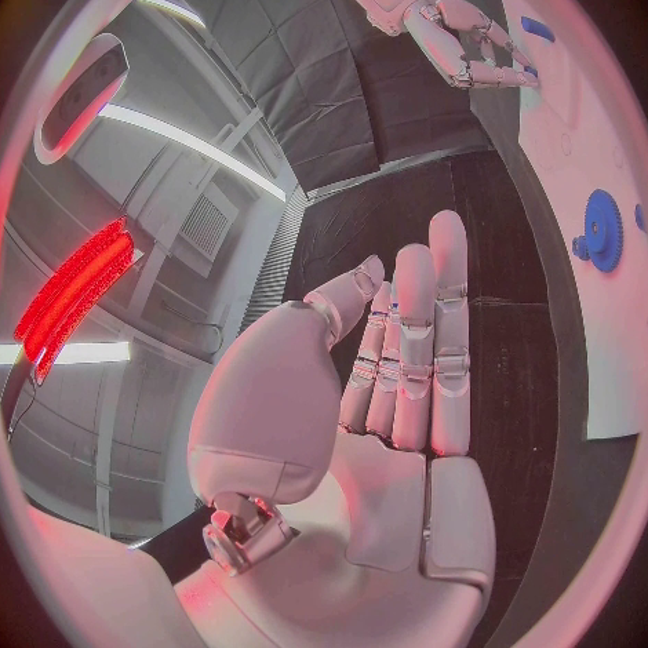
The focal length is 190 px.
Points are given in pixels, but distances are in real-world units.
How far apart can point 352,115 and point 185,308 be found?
176.3 centimetres

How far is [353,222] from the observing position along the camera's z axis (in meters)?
1.022

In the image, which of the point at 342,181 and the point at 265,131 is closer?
the point at 342,181

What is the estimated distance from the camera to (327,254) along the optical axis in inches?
41.14

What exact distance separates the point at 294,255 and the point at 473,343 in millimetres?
1099

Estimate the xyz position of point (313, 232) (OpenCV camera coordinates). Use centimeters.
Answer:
(-7.1, -49.5, 120.4)

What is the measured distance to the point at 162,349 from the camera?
112.9cm

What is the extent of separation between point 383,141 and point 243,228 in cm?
149.9

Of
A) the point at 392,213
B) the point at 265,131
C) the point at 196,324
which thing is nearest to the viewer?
the point at 392,213

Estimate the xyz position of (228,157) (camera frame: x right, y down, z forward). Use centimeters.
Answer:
(-77.3, -106.6, 116.5)

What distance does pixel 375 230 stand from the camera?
90.9 cm

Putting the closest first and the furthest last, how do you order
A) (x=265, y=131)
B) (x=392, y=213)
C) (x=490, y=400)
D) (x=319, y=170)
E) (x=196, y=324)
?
(x=490, y=400) < (x=392, y=213) < (x=319, y=170) < (x=196, y=324) < (x=265, y=131)

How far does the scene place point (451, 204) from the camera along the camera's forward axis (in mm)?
718

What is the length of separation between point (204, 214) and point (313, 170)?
3.681 ft

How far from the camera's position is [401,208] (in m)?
0.865

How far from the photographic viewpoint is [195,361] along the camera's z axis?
1374 millimetres

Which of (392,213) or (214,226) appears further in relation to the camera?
(214,226)

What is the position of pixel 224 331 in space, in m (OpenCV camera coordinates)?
(-0.868, 0.052, 1.494)

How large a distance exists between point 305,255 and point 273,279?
281mm

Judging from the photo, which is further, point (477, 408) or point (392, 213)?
point (392, 213)

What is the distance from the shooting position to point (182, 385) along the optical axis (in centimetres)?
130.3

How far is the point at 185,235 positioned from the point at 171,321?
25.55 inches

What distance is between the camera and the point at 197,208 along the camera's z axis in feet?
4.725
